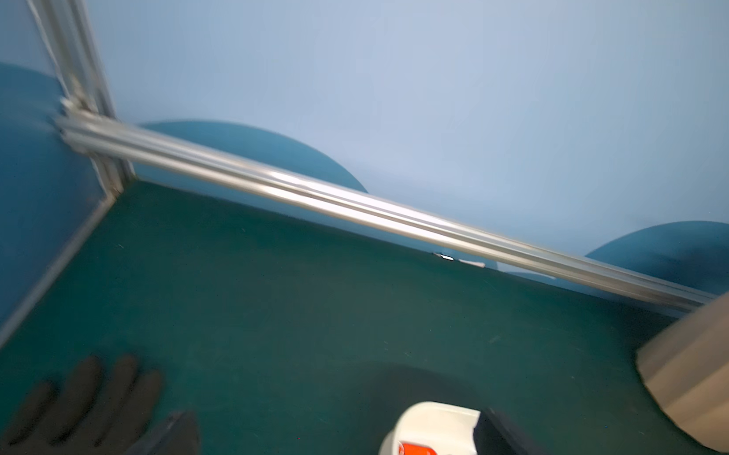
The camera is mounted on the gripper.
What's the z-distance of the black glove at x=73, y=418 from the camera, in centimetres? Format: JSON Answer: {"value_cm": 22.0}
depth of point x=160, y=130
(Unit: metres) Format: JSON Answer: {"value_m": 0.388}
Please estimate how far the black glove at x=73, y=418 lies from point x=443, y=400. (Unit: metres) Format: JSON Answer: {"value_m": 0.364}
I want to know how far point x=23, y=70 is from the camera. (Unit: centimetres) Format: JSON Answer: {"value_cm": 25.5}
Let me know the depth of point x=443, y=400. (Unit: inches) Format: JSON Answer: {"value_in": 13.9}
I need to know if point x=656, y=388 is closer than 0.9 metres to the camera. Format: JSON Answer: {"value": true}
